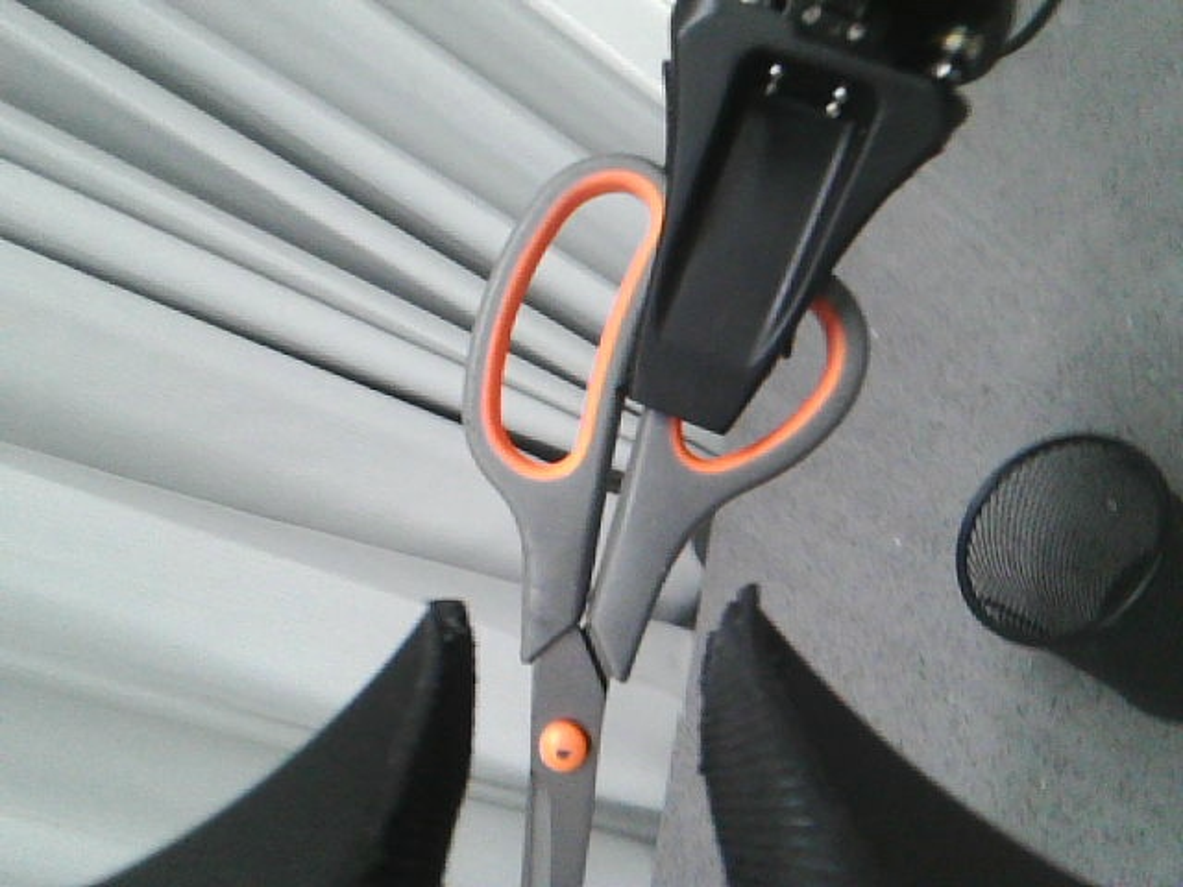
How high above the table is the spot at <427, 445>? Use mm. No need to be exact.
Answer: It's 233mm up.
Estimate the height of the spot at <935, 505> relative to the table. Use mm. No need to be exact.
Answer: It's 0mm up.
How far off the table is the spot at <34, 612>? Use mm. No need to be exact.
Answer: It's 398mm up.
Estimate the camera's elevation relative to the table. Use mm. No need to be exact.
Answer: The camera is at 399mm.
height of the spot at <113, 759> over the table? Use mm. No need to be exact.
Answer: Its height is 332mm.
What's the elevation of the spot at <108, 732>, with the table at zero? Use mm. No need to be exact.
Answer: It's 339mm up.
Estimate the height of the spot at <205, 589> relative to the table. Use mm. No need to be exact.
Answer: Its height is 329mm.
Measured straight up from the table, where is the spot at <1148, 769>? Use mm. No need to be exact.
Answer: It's 0mm up.
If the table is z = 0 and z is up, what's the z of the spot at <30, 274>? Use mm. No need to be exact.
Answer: It's 493mm up.
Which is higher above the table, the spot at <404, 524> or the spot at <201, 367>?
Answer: It's the spot at <201, 367>.
